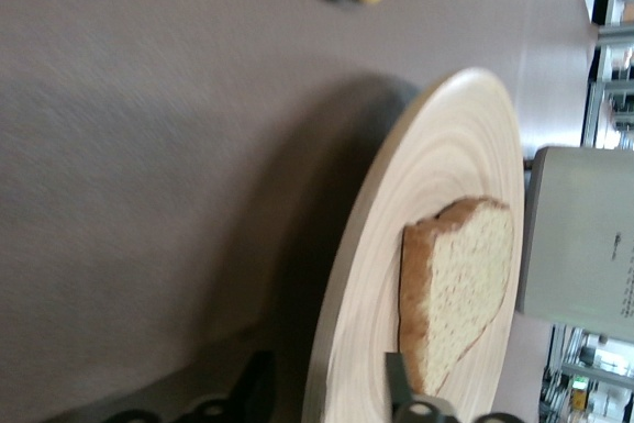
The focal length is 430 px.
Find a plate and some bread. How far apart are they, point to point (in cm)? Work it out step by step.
Plate: at (453, 146), depth ≈ 23.9 cm
Bread: at (457, 253), depth ≈ 24.3 cm
Gap in the image plane ≈ 6.0 cm
Depth gap = 24.3 - 23.9 = 0.4 cm
Distance = √(gap in the image plane² + depth gap²) = √(6.0² + 0.4²) = 6.0 cm
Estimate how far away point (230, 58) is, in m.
0.14
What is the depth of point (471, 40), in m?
0.33
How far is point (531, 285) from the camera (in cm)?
57.3
